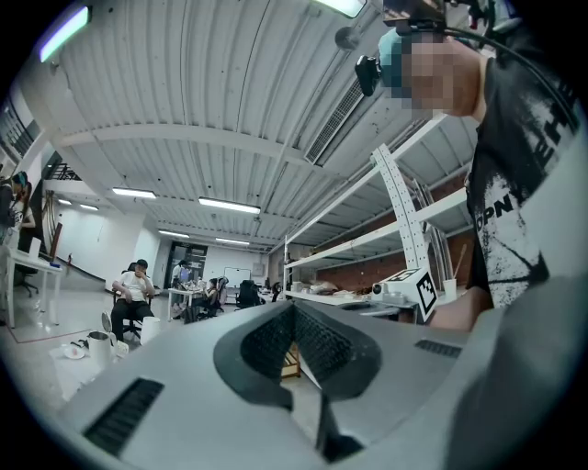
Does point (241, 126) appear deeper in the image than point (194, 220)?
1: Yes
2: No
2: No
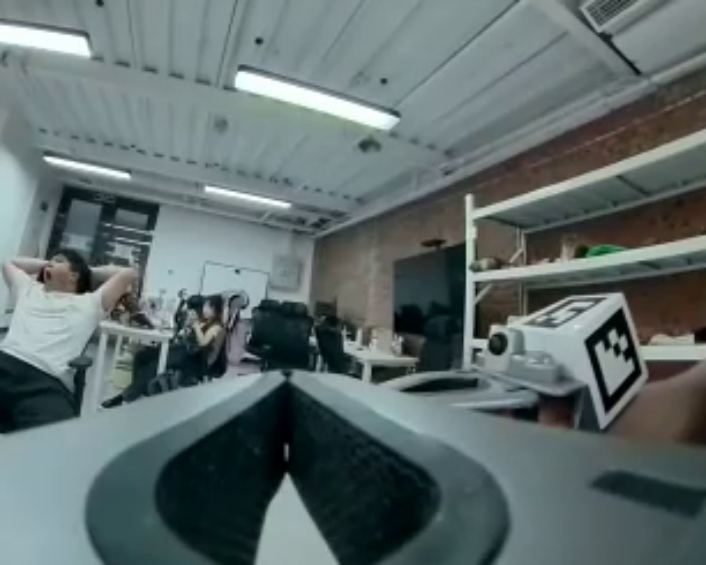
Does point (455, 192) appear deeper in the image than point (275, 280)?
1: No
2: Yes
1: No
